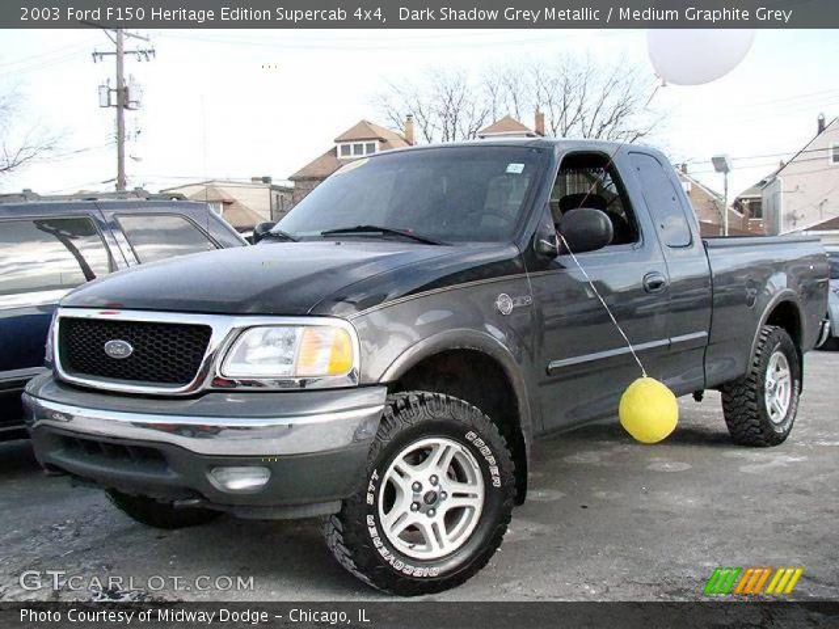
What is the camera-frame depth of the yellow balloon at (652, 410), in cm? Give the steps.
Edge pixels: (648, 376), (648, 444)
Physical span across the line of sight ≈ 32.9 cm
Apparent span = 444 − 376 = 68 px
Focal length ≈ 860 px
Distance from the camera = focal length × physical span ÷ apparent span = 860 × 32.9 ÷ 68 = 416.1 cm
